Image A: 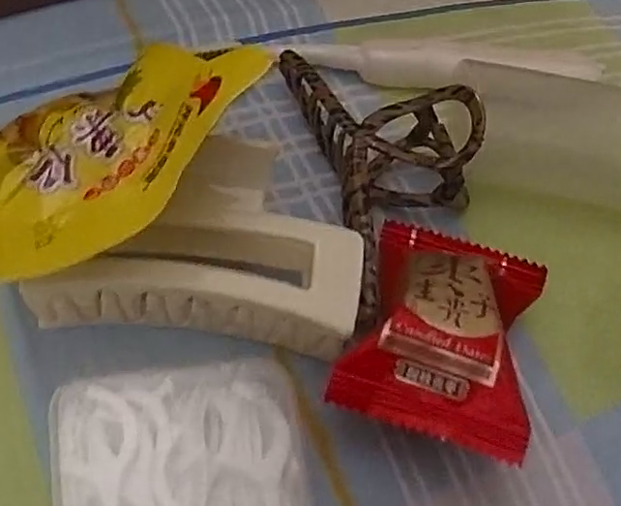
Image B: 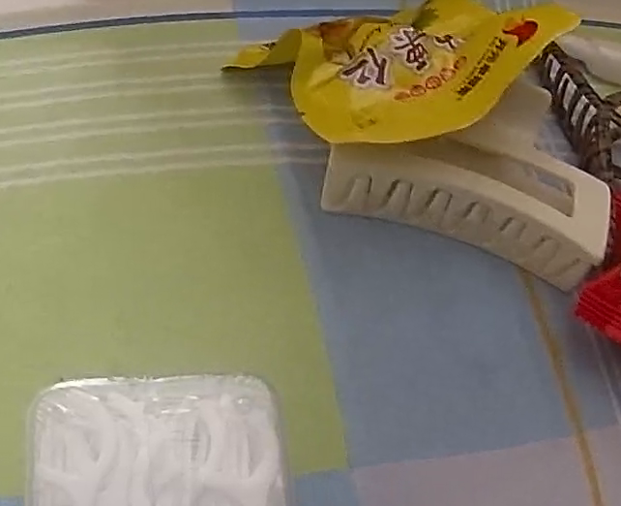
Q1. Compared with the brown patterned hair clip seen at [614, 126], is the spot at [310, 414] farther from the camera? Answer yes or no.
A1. no

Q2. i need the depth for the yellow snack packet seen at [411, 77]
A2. about 0.206 m

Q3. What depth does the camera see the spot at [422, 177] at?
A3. about 0.199 m

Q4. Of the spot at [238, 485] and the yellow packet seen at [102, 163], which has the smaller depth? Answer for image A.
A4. the spot at [238, 485]

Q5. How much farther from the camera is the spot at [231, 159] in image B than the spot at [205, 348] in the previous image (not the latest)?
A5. 0.032 m

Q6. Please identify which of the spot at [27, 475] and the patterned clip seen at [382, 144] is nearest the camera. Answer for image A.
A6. the spot at [27, 475]

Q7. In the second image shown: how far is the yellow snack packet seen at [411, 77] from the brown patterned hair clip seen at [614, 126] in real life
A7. about 0.084 m

